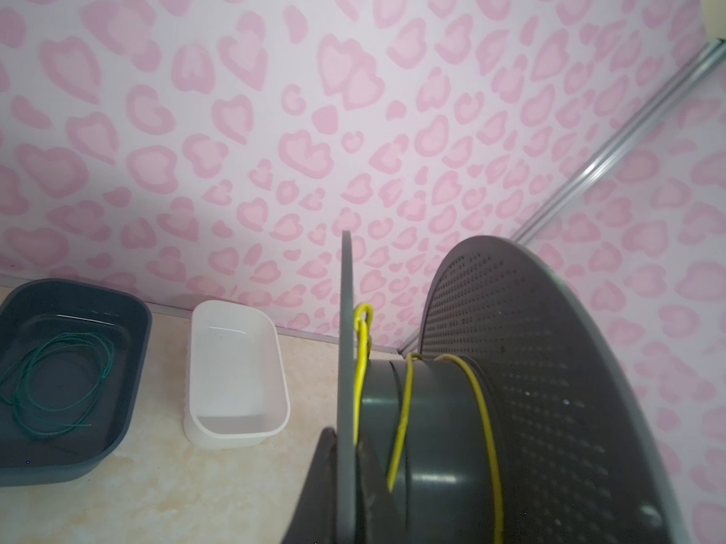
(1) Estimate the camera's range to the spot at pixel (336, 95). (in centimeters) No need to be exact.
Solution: 47 centimeters.
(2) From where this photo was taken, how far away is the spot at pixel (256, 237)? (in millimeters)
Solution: 568 millimeters.
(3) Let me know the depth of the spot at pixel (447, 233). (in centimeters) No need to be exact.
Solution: 76 centimeters.
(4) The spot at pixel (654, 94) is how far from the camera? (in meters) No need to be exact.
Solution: 0.70 meters.
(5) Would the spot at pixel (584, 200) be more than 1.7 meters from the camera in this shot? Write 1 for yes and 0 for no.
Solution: 0
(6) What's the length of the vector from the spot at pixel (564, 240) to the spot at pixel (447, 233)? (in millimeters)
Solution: 288 millimeters.
